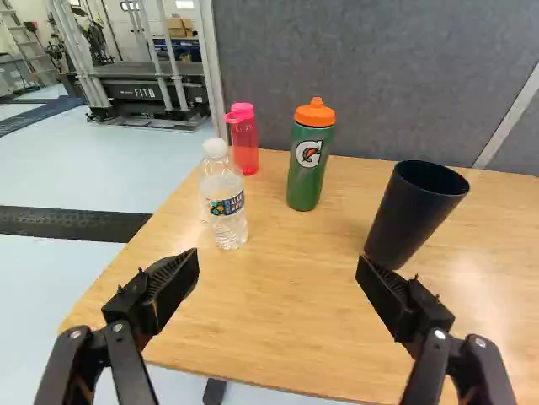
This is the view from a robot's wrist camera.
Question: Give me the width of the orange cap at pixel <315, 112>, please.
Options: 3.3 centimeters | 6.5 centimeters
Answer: 6.5 centimeters

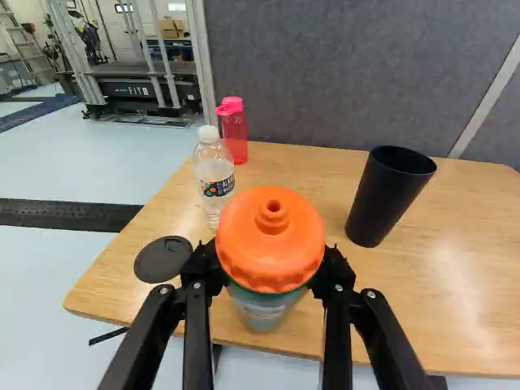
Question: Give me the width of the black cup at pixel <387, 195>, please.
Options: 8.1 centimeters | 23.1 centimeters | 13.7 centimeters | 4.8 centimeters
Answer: 8.1 centimeters

